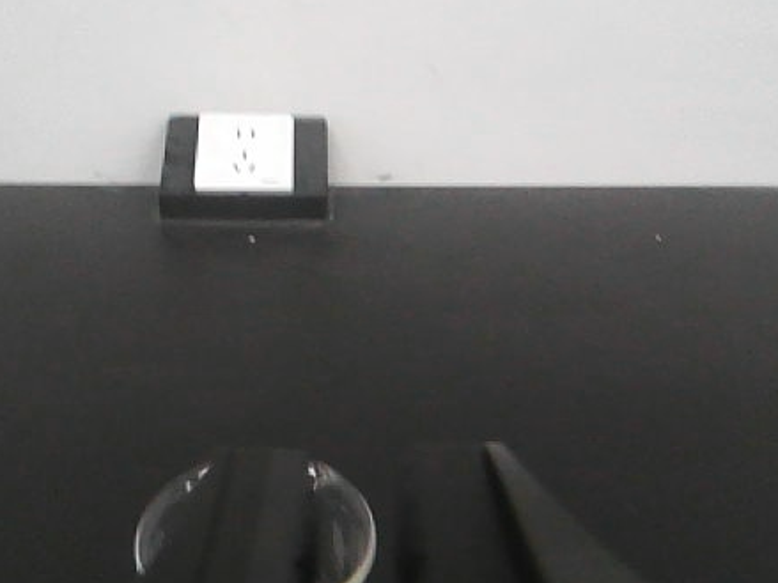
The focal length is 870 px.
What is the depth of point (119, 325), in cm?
59.7
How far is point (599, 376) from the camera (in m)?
0.55
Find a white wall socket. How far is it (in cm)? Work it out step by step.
Pixel: (245, 149)
Opposite edges: (195, 153), (293, 153)
Apparent size = 293 - 195 = 98 px
Actual size ≈ 8.6 cm
Depth = focal length · actual size / apparent size = 870 · 8.6 / 98 = 76.3 cm
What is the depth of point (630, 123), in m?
0.83
